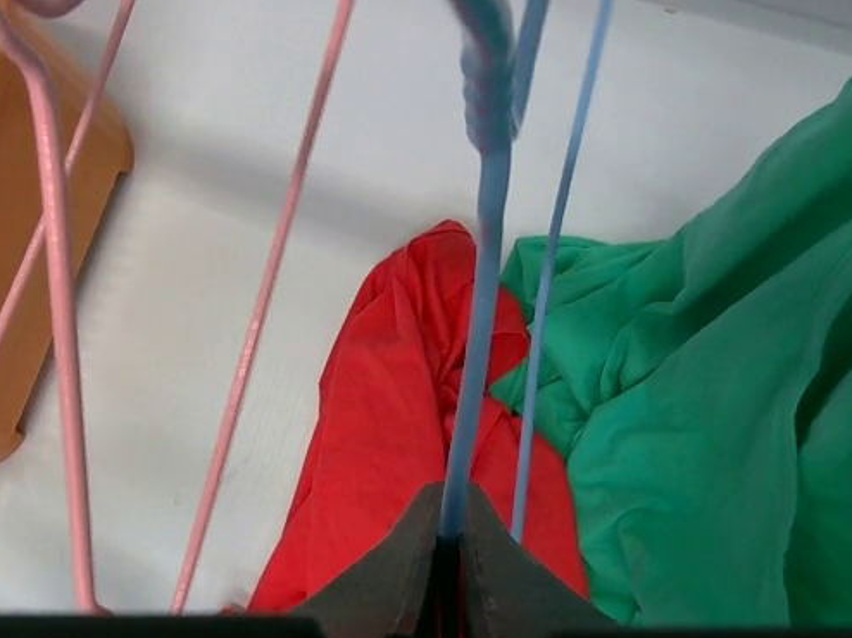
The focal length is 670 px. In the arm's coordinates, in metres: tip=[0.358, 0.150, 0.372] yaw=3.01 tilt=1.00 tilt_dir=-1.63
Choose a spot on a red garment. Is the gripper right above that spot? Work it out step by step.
Red garment: pixel (392, 373)
Going straight down, the gripper lands at: (506, 498)
Offset right in the image ≈ -0.075 m
Offset up in the image ≈ 0.087 m
Image right, in the arm's axes = (cos(yaw), sin(yaw)) = (cos(3.01), sin(3.01)) = (-0.991, 0.131)
Image up, in the arm's axes = (-sin(yaw), cos(yaw)) = (-0.131, -0.991)
Move = offset right × image right + offset up × image up = -0.075 × (-0.991, 0.131) + 0.087 × (-0.131, -0.991) = (0.063, -0.096) m
Goal = tip + move = (0.358, 0.150) + (0.063, -0.096) = (0.421, 0.054) m
Distance to move = √(0.063² + (-0.096)²) = 0.115 m
Lined up (within 0.02 m)? 0.115 ≥ 0.02, so no
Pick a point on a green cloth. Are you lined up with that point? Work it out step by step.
Green cloth: pixel (740, 387)
Going straight down, the gripper lands at: (506, 498)
Offset right in the image ≈ 0.121 m
Offset up in the image ≈ 0.054 m
Image right, in the arm's axes = (cos(yaw), sin(yaw)) = (cos(3.01), sin(3.01)) = (-0.991, 0.131)
Image up, in the arm's axes = (-sin(yaw), cos(yaw)) = (-0.131, -0.991)
Move = offset right × image right + offset up × image up = 0.121 × (-0.991, 0.131) + 0.054 × (-0.131, -0.991) = (-0.127, -0.038) m
Goal = tip + move = (0.358, 0.150) + (-0.127, -0.038) = (0.231, 0.112) m
Distance to move = √((-0.127)² + (-0.038)²) = 0.133 m
Lined up (within 0.02 m)? 0.133 ≥ 0.02, so no
